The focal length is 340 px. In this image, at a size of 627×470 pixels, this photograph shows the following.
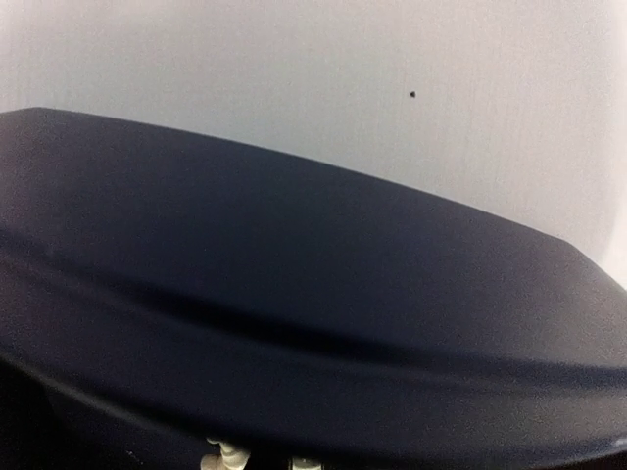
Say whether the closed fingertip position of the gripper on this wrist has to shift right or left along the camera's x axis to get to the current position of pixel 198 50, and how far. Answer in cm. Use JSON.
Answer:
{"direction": "left", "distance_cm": 2.2}

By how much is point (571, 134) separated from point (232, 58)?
0.263 feet

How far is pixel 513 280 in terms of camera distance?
52 mm

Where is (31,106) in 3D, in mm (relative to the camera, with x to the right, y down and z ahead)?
(-73, -34, 64)

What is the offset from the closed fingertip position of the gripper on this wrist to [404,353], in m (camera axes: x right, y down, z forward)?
(0.012, -0.039, -0.058)

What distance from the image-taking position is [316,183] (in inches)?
2.44

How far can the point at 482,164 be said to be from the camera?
67 mm

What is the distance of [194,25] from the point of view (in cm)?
5.8

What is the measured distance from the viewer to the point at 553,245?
6.9 centimetres

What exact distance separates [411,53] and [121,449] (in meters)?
0.181

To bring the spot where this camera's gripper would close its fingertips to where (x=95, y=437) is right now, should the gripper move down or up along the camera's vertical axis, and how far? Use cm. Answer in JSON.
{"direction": "down", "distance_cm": 4.0}

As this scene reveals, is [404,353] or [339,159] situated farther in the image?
[339,159]

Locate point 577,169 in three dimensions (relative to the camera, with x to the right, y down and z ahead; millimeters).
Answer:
(68, -16, 65)

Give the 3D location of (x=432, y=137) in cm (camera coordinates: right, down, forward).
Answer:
(2.6, -2.0, 6.5)

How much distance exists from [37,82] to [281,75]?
0.065 meters

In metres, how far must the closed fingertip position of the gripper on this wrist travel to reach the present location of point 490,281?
0.070

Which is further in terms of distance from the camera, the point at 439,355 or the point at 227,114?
the point at 227,114

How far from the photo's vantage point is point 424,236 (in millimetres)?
56

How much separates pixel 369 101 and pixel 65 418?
169mm

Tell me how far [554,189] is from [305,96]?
0.064m

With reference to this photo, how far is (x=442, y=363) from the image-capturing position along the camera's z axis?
0.035m

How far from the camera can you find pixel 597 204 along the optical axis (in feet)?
0.223

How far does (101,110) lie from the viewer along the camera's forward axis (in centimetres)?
6.5

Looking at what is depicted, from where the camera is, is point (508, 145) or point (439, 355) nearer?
point (439, 355)

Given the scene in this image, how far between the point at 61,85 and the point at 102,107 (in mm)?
15
